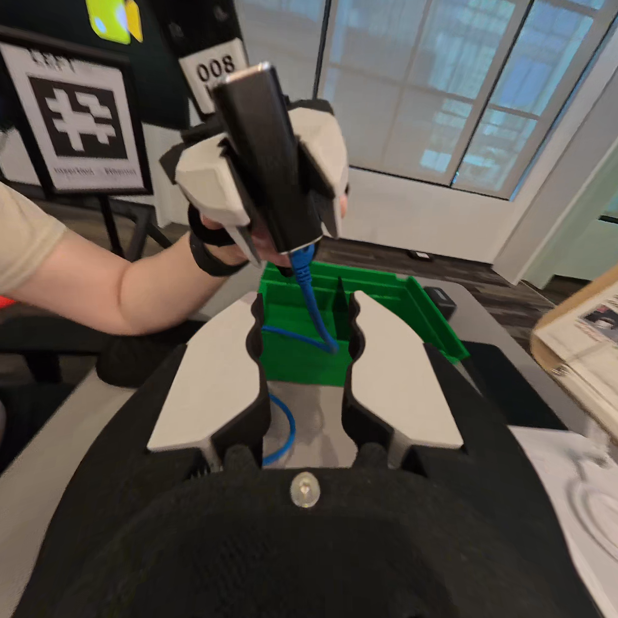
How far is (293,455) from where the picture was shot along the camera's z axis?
298 mm

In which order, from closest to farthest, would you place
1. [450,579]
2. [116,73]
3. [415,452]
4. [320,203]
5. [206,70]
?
[450,579]
[415,452]
[320,203]
[206,70]
[116,73]

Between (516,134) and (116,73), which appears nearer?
(116,73)

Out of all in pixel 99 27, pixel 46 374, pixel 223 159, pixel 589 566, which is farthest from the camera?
pixel 99 27

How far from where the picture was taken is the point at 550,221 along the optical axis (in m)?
2.562

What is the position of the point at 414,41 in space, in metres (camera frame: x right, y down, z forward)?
(0.864, -2.188, 2.120)

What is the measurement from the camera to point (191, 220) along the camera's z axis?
15.9 cm

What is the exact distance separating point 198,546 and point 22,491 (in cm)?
33.0

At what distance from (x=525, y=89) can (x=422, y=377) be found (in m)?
3.526

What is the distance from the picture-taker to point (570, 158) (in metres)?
2.452

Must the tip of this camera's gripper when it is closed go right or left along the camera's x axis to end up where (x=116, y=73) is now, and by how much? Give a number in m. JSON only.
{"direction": "left", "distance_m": 0.453}

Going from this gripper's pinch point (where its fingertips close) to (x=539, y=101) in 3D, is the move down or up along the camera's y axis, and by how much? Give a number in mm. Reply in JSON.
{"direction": "up", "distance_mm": 1884}

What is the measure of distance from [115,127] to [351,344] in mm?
897

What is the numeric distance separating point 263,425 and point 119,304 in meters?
0.355

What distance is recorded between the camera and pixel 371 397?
0.241 feet

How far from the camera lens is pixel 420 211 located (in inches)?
111.20

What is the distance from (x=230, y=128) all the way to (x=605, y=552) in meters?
0.493

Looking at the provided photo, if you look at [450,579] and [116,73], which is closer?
[450,579]

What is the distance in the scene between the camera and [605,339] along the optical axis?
0.270 meters

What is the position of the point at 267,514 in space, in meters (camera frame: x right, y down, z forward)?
(-0.008, 0.037, 0.047)

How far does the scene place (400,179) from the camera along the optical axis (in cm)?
263.8

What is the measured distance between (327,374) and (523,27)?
132.86 inches

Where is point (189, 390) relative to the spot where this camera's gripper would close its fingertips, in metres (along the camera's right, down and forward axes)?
(-0.033, 0.030, -0.070)

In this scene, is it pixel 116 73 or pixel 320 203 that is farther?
pixel 116 73

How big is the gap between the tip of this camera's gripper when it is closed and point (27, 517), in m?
0.310

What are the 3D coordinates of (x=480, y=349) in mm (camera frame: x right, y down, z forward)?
(349, 82, 527)

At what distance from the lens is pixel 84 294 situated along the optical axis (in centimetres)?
32.0
